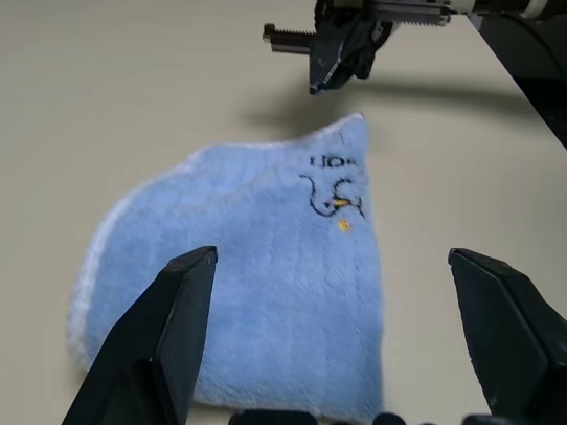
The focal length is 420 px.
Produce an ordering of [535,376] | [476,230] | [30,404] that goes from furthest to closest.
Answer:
1. [476,230]
2. [30,404]
3. [535,376]

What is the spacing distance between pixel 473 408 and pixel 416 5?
0.247 m

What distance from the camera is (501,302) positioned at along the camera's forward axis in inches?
3.49

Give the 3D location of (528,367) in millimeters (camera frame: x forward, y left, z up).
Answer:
(76, -46, -29)

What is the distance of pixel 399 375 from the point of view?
0.572 feet

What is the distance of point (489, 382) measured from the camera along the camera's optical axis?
0.090 m

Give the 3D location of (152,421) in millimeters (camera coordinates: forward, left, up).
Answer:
(83, 26, -42)

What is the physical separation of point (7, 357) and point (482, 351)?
0.189 m

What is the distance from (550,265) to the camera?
221 mm

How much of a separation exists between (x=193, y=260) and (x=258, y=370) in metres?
0.072

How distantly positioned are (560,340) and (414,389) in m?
0.108

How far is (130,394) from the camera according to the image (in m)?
0.076

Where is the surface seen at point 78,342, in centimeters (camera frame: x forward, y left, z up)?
(17.1, 8.4, -5.4)

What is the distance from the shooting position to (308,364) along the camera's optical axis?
16.4 cm

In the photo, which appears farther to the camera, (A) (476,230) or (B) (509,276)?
(A) (476,230)

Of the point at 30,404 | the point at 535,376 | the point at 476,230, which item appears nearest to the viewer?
the point at 535,376

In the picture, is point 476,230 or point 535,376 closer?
point 535,376

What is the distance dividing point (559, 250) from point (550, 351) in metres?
0.191

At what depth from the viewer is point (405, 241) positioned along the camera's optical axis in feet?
0.769

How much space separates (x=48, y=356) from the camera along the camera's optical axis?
181mm

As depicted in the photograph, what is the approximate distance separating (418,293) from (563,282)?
0.261 feet

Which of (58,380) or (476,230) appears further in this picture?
(476,230)

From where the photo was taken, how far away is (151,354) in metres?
0.079
